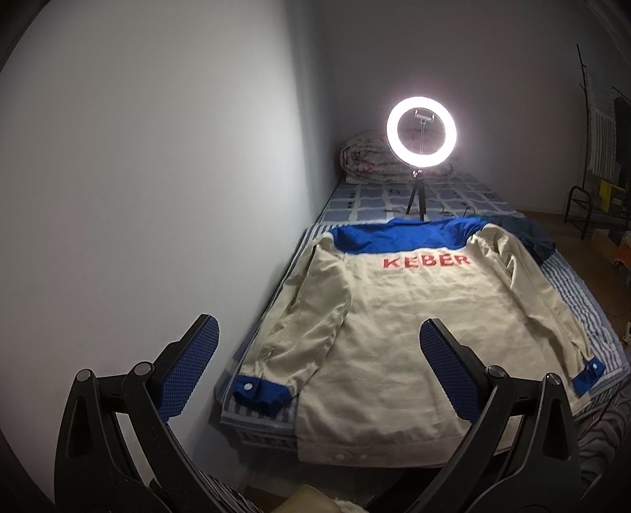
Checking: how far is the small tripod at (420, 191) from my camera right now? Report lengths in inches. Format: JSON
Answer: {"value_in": 35.5}
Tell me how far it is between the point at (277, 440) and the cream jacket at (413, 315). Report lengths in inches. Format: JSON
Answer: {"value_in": 15.4}
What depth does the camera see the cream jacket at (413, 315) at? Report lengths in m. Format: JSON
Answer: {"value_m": 0.500}
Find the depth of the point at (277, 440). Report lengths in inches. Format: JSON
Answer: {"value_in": 13.8}
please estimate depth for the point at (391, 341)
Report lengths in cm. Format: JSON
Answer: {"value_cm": 45.2}
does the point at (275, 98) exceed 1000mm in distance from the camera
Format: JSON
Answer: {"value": false}
